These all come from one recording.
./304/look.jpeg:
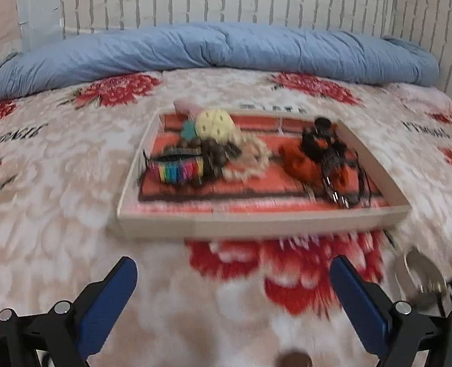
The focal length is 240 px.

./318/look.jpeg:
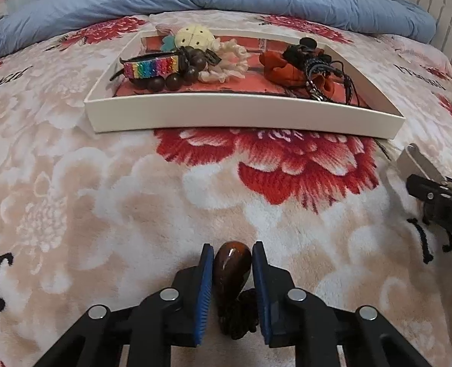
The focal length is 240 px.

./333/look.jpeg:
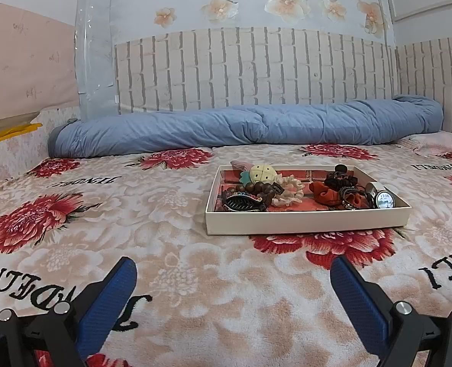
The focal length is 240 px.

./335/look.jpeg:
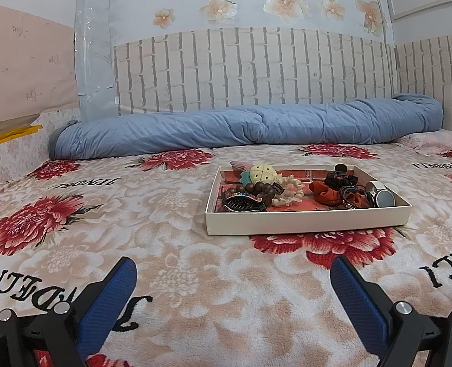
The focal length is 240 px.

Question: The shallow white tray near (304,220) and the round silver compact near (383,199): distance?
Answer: 16.7 cm.

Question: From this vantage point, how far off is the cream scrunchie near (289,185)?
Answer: 42.2 cm.

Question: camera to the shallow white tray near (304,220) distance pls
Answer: 31.0 cm.

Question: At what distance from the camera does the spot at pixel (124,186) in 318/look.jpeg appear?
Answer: 16.2 cm.

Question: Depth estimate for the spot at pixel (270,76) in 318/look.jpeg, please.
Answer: 26.9 cm.

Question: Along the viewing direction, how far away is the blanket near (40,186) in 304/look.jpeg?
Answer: 26.3 cm.

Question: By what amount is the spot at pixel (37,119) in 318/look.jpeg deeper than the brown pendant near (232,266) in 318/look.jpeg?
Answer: 9.7 cm.

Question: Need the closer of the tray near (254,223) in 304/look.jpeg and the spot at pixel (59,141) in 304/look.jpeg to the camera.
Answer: The tray near (254,223) in 304/look.jpeg.

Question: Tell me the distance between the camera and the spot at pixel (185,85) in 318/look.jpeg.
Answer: 25.1 cm.

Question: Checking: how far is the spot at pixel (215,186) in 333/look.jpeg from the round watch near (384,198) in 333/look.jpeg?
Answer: 31.3 cm.

